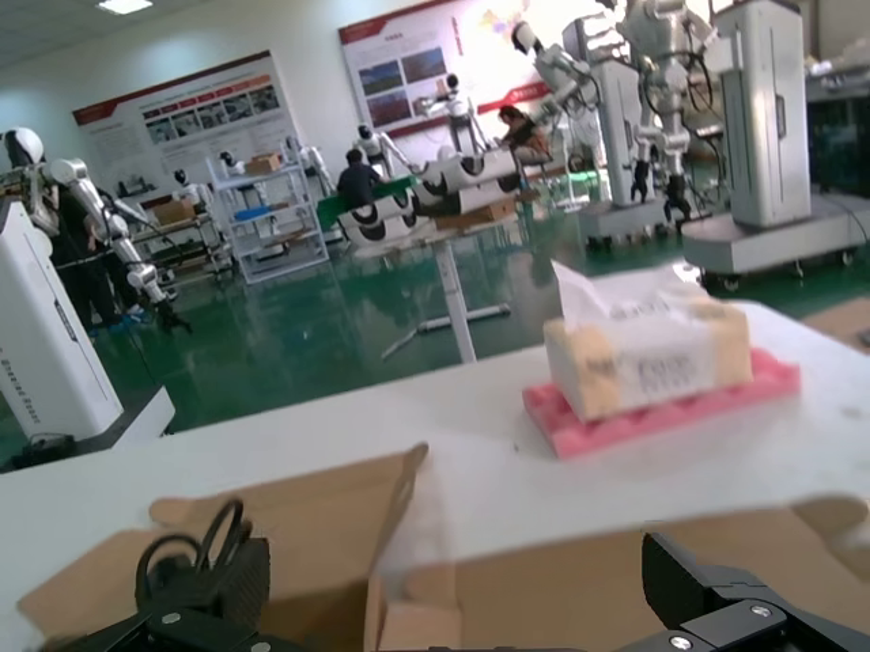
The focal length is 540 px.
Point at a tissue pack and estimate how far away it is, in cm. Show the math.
Position in the image: (666, 345)
Opposite edges: (546, 345), (748, 330)
Span in the image = √((748 − 546)² + (345 − 330)²) = 203 px
True span ≈ 17.6 cm
Distance = focal length × true span / span in the image = 540 × 17.6 / 203 = 46.8 cm
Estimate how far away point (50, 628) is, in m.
0.362
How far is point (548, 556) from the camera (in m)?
0.374
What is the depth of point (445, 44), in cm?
547.4
